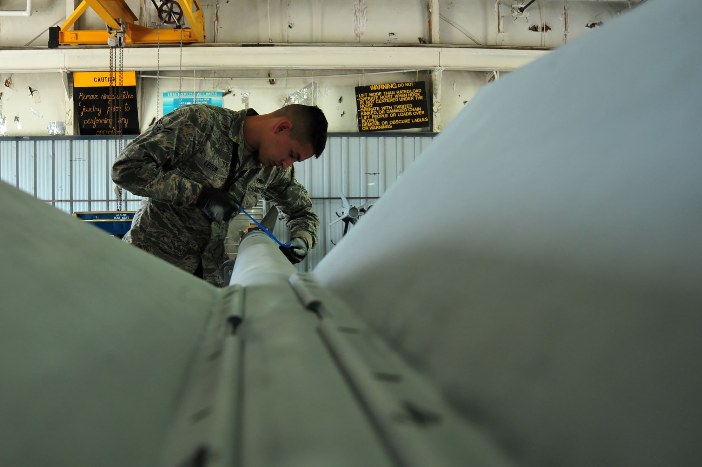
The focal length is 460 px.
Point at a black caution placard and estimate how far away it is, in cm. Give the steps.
Location: (391, 106)
Opposite edges: (356, 108), (428, 105)
Span in pixels = √((428 - 356)² + (108 - 105)²) = 72 px
Physical span ≈ 66.4 cm
Distance = focal length · physical span / span in pixels = 460 · 66.4 / 72 = 424.2 cm
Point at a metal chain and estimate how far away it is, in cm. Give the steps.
Location: (120, 114)
Opposite edges: (119, 209), (120, 44)
Span in pixels = √((120 - 119)² + (209 - 44)²) = 165 px
Physical span ≈ 136.6 cm
Distance = focal length · physical span / span in pixels = 460 · 136.6 / 165 = 380.8 cm
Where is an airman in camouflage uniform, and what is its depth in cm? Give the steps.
Location: (206, 165)
Opposite edges: (120, 186), (320, 152)
Span in pixels = √((320 - 120)² + (186 - 152)²) = 203 px
Physical span ≈ 78.2 cm
Distance = focal length · physical span / span in pixels = 460 · 78.2 / 203 = 177.2 cm
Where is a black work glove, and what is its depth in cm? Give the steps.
Location: (217, 204)
Opposite edges: (200, 195), (236, 214)
Span in pixels = √((236 - 200)² + (214 - 195)²) = 41 px
Physical span ≈ 14.6 cm
Distance = focal length · physical span / span in pixels = 460 · 14.6 / 41 = 163.8 cm
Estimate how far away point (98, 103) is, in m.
4.10
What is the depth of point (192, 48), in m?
3.98
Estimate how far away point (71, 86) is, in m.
4.10
